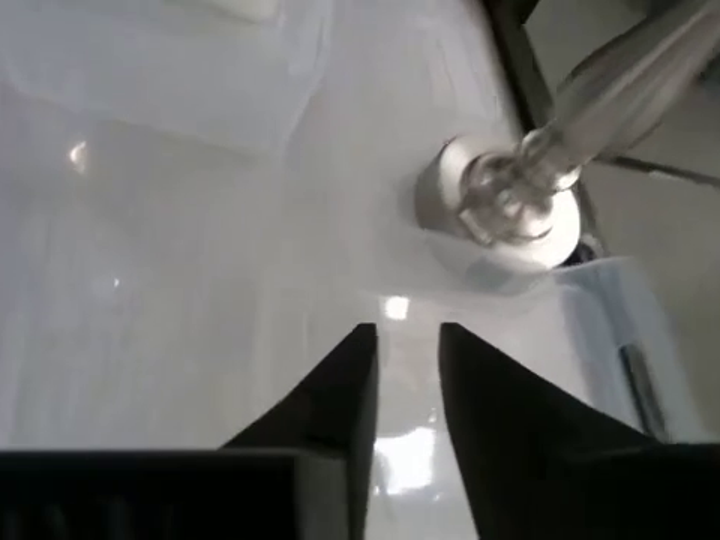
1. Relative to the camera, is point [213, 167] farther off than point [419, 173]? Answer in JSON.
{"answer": false}
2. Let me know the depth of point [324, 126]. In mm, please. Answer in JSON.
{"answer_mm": 375}
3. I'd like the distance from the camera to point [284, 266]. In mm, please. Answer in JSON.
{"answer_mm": 310}
